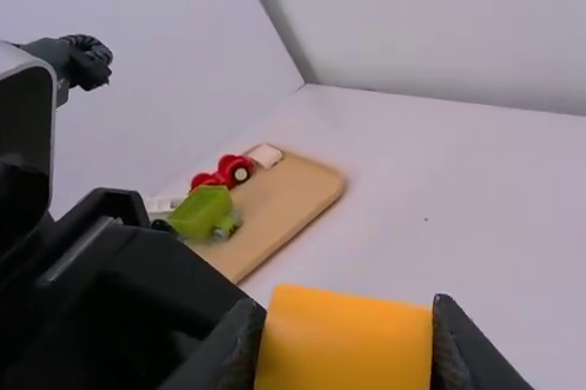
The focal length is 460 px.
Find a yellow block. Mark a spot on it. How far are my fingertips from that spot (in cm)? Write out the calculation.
Where the fingertips would meet: pixel (345, 323), depth ~ 9.5 cm
Yellow block: pixel (344, 361), depth ~ 8.3 cm
Ahead = object depth - fingertip depth = 8.3 - 9.5 = -1.2 cm
Right of the fingertips ~ 0.0 cm
Down from the fingertips ~ 0.2 cm
Total distance = sqrt(ahead**2 + right**2 + down**2) = sqrt((-1.2)**2 + 0.0**2 + 0.2**2) = 1.2 cm
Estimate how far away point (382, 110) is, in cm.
66.5
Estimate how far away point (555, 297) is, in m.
0.30
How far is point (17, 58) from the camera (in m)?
0.08
